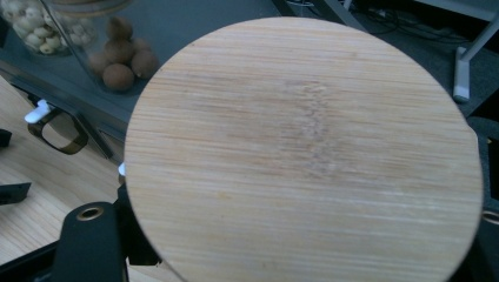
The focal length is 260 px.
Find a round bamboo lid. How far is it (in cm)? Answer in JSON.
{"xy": [303, 153], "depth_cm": 6.5}
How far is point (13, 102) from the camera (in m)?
0.362
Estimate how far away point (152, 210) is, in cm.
6.1
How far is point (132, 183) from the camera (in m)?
0.063
